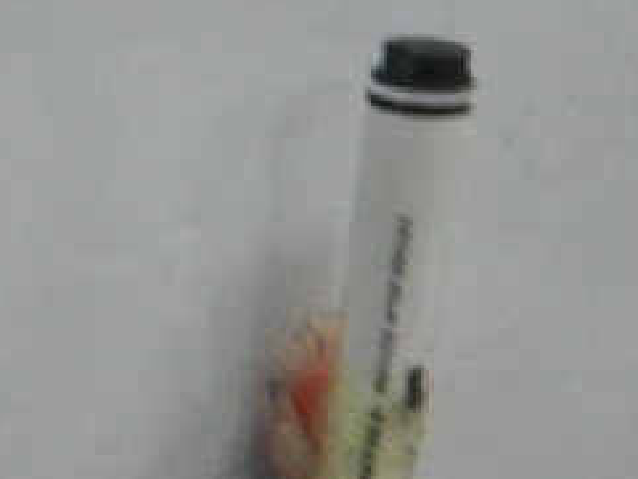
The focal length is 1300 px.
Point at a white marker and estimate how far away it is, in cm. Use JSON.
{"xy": [419, 88], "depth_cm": 18.1}
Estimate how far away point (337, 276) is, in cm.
21.7
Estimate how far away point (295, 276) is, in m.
0.212
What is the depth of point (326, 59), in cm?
19.9
